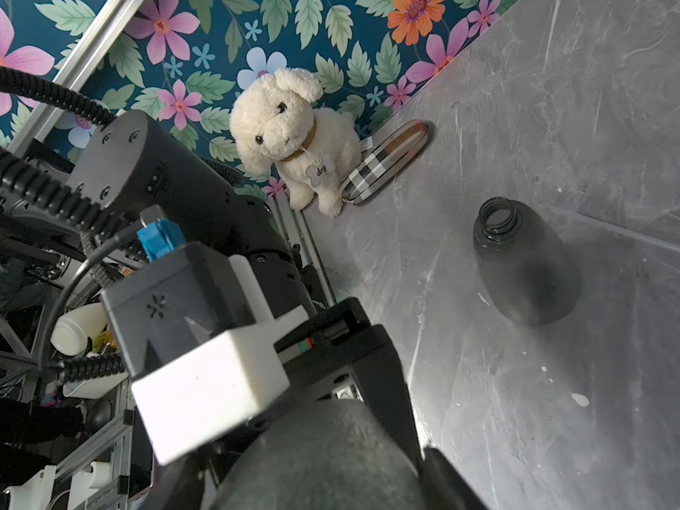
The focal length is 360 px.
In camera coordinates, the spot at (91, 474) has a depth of 0.70 m.
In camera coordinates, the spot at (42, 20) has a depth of 0.44 m.
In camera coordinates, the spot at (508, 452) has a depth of 0.36 m.
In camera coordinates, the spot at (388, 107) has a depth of 0.71 m.
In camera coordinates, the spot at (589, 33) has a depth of 0.51 m.
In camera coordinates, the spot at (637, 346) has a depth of 0.35 m.
